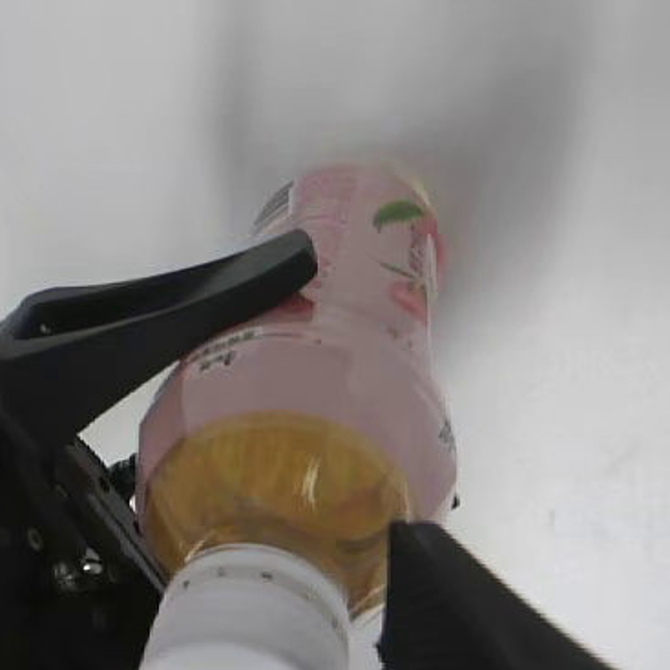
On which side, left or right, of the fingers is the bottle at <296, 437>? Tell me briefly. To center on the bottle at <296, 437>, the arm must translate right.
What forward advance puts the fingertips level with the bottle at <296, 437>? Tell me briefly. The approach depth from the fingertips to the bottle at <296, 437> is about 2.2 centimeters.
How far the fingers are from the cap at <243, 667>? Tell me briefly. Measured from the fingertips, the cap at <243, 667> is 1.6 centimeters away.
